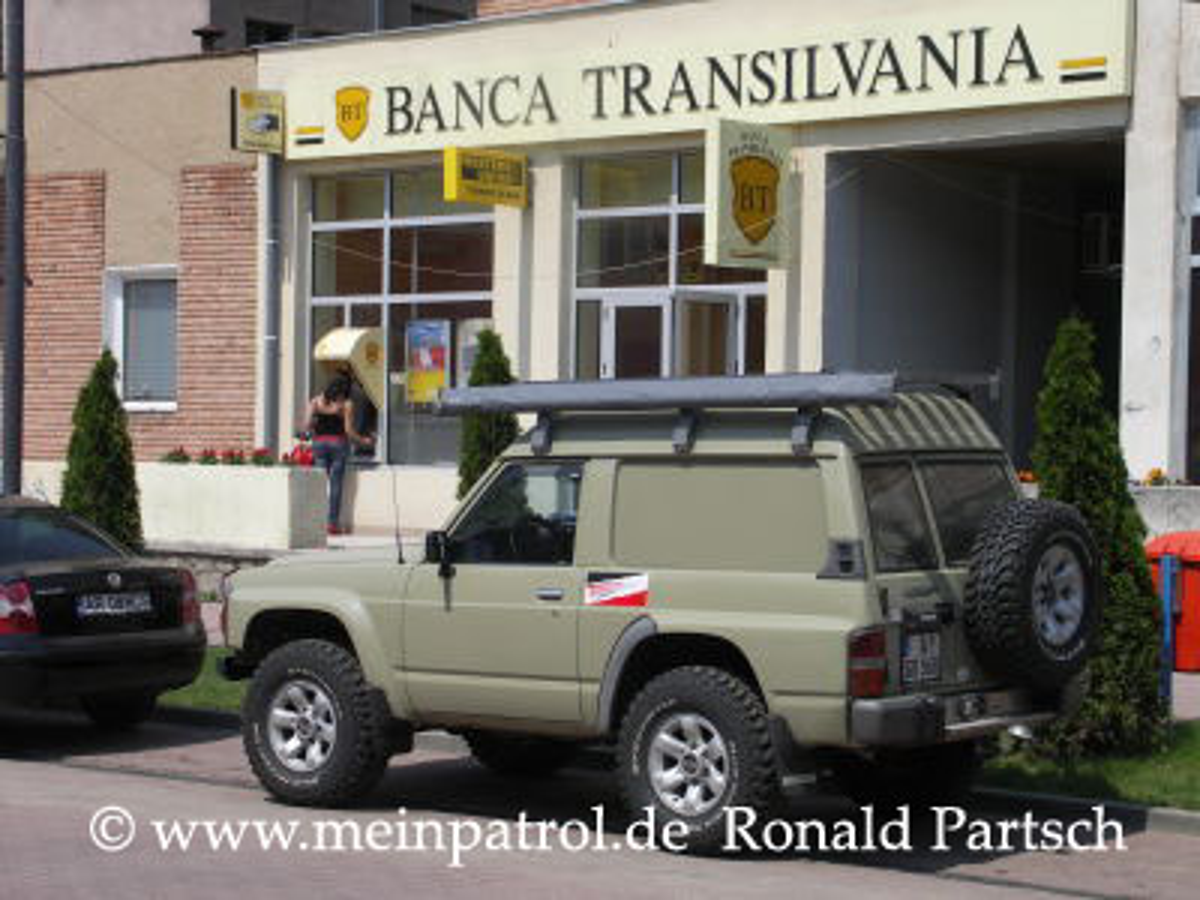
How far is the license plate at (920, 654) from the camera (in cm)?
1258.7
